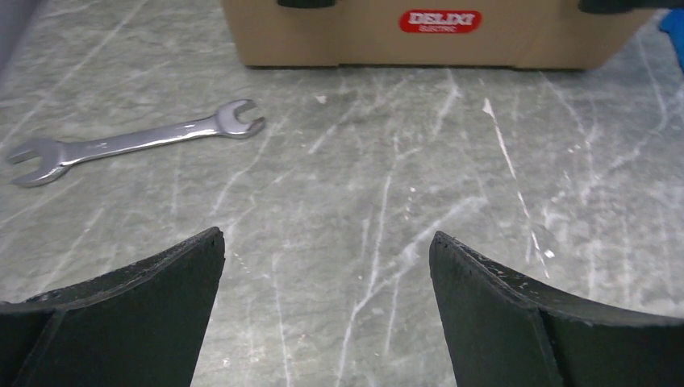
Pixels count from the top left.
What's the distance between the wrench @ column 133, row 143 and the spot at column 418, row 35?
roughly 29.3 cm

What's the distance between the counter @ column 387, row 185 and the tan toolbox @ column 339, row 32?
roughly 15.6 cm

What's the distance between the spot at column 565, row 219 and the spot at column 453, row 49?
roughly 20.2 cm

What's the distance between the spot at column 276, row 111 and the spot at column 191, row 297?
roughly 26.7 cm

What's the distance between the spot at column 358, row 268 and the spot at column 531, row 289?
roughly 20.3 cm

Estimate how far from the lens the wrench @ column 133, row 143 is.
roughly 32.3 cm

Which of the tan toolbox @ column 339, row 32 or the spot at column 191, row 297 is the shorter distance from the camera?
the spot at column 191, row 297

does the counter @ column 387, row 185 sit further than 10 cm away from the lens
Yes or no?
yes

